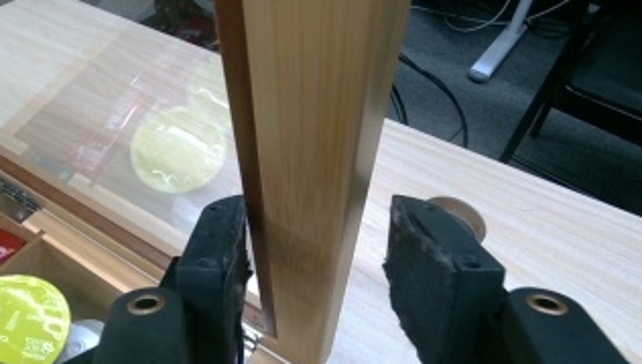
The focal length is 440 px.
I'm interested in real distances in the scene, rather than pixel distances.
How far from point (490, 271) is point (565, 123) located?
1618 millimetres

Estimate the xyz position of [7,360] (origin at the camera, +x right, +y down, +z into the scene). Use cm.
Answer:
(-12.8, 7.3, 16.5)

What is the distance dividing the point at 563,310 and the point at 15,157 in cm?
25.5

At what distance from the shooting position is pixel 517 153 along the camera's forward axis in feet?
4.514

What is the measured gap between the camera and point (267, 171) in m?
0.079

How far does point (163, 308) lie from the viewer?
60mm

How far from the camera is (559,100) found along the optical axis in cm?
92.9

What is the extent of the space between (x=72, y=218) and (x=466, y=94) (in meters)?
1.500

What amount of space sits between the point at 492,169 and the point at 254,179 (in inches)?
13.23

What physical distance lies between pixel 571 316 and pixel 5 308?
20.9cm

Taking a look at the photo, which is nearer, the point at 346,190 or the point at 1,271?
the point at 346,190

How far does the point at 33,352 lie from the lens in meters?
0.170

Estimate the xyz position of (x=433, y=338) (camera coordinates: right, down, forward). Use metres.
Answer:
(0.020, 0.028, 0.081)

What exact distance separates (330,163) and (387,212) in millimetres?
270

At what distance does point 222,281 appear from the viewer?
0.205 ft

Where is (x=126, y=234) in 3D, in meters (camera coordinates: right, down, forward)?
(-0.093, 0.025, 0.203)

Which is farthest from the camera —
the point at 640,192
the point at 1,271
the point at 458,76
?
the point at 458,76

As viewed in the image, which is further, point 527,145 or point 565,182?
point 527,145

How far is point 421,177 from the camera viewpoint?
365 mm

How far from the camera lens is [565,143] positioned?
1.427 meters

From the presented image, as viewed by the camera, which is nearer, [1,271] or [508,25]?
[1,271]

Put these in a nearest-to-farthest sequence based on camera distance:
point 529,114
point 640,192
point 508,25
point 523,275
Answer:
point 523,275 → point 529,114 → point 640,192 → point 508,25

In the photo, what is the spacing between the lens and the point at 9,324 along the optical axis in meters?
0.174
